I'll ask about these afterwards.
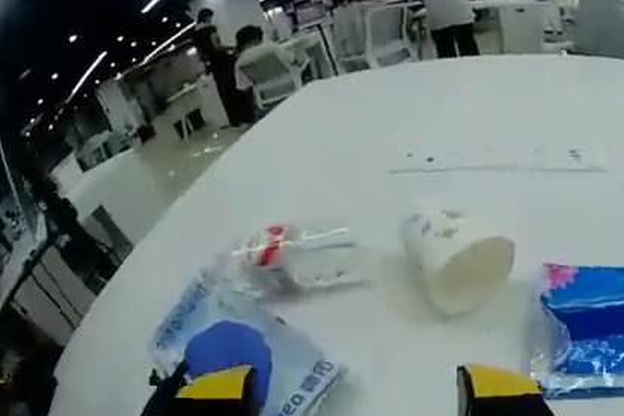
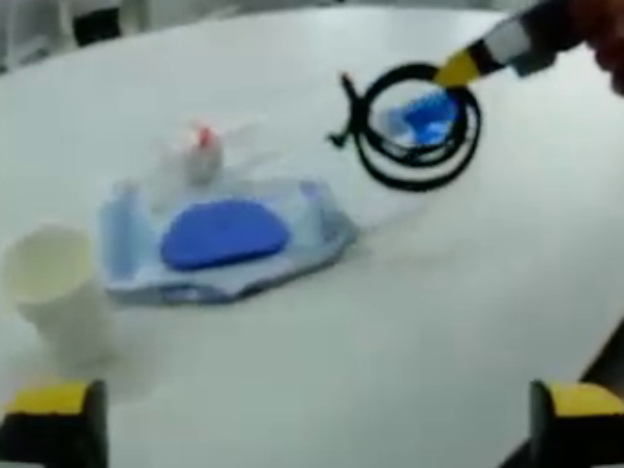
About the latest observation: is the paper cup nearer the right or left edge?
left
